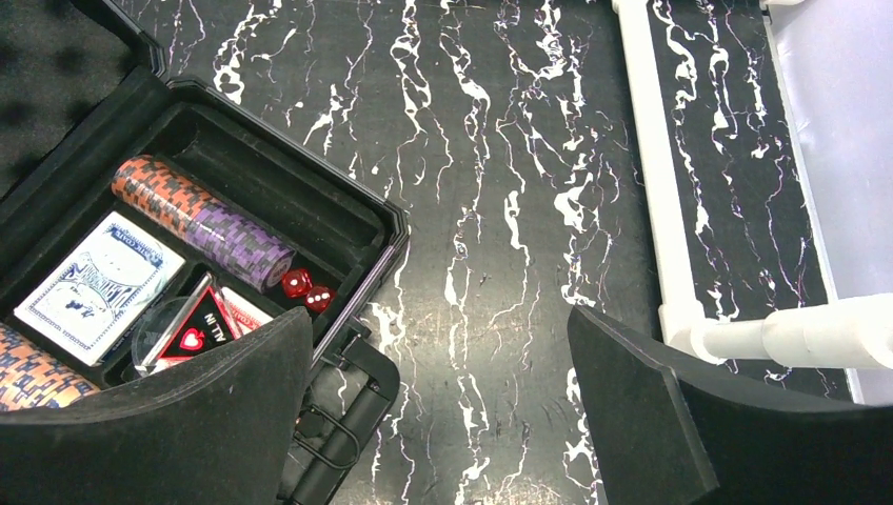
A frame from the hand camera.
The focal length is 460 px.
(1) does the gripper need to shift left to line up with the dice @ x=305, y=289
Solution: yes
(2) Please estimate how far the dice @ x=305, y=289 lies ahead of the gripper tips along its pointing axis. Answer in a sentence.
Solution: The dice @ x=305, y=289 lies ahead of the gripper tips, along the gripper axis, by 12.1 centimeters.
